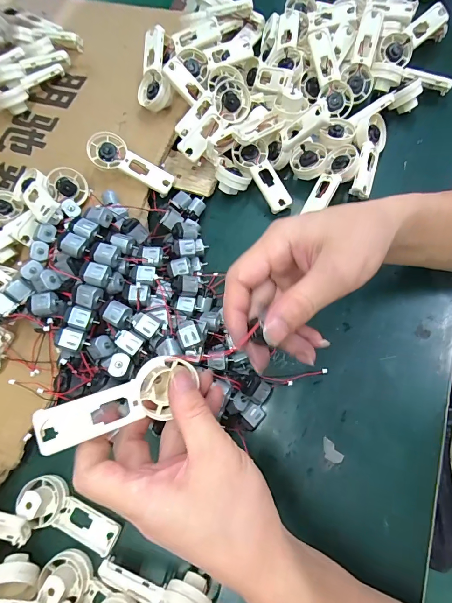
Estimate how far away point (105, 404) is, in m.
0.20
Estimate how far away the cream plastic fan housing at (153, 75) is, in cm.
39.7
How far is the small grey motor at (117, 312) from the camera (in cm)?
29.9
